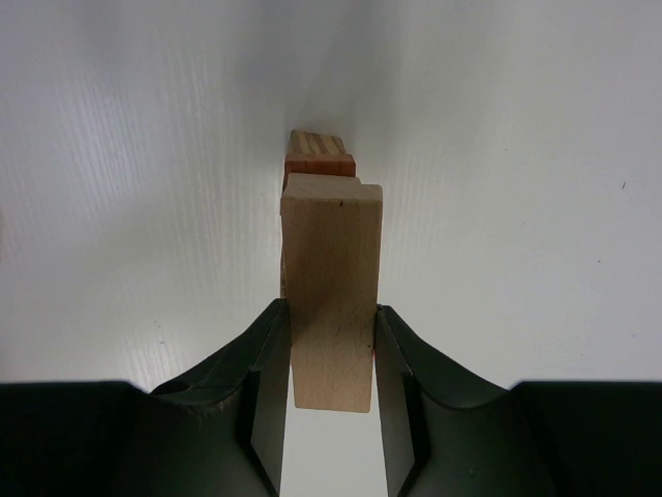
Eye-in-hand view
I want the depth gap: how far behind the spot at (x=92, y=175) is the spot at (x=591, y=310) (inches)? Round it.
Answer: 3 in
What distance separates the spot at (x=319, y=19) from the camera (inches)? Round it.
Answer: 8 in
How far off is the spot at (x=635, y=188) from whoever took this picture (inches)? Round it.
Answer: 10 in
distance from camera to the spot at (x=483, y=95) (inches)? Round it.
Answer: 9 in
How far are the spot at (x=92, y=175) and the spot at (x=483, y=95) from each other (inches)? Round it.
Answer: 9 in
Estimate the distance between the camera and the spot at (x=480, y=18). I need it in inches. Round it.
Answer: 8 in
How far is the spot at (x=560, y=163) from where the picture was taken (inches)? Round it.
Answer: 10 in
Find the distance between the spot at (x=635, y=188) and the spot at (x=319, y=19). I need it in inches. Round it.
Answer: 9 in
